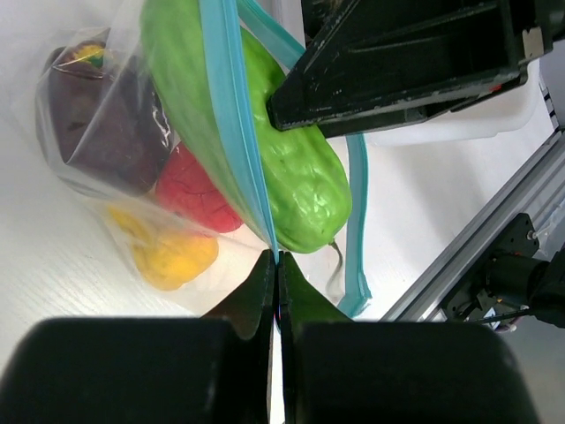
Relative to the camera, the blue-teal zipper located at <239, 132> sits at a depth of 12 cm.
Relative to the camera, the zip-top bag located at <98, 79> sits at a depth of 27 cm.
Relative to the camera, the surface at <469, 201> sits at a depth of 46 cm.
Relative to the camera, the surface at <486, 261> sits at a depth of 47 cm.
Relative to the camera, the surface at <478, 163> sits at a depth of 46 cm.
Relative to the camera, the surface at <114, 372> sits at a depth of 3 cm.
